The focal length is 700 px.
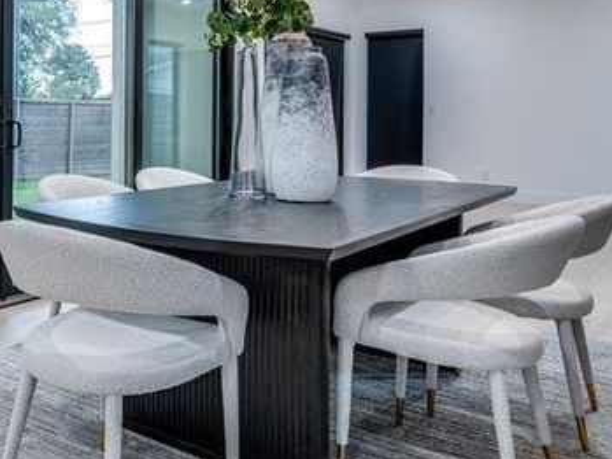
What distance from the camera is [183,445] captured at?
2.20 m

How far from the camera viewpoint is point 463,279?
6.18 feet

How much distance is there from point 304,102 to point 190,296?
0.93 m

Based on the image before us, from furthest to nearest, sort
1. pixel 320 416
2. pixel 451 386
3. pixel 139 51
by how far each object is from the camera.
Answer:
pixel 139 51, pixel 451 386, pixel 320 416

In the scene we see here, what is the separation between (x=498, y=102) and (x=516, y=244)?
7898 millimetres

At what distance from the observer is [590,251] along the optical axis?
2663mm

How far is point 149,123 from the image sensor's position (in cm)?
472

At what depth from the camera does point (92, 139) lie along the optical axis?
4.24 m

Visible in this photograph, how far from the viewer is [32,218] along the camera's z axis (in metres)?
1.90

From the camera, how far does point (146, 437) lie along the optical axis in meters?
2.26

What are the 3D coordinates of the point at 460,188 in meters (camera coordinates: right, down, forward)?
(0.57, -0.18, 3.04)

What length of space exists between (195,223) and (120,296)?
380mm

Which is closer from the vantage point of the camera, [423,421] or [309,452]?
[309,452]

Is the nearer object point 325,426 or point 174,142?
point 325,426

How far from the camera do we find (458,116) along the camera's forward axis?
962cm

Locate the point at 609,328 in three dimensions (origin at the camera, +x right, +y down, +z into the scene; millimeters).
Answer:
(1382, 435, 4013)

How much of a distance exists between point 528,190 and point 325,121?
24.4ft

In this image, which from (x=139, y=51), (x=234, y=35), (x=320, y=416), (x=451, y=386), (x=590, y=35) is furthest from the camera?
(x=590, y=35)

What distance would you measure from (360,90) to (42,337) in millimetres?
8851

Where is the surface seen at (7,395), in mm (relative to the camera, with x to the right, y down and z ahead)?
(-1062, 601, 2420)

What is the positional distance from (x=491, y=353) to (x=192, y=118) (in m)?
3.67

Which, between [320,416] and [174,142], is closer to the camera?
[320,416]

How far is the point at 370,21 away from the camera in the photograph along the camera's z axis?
9.94 m
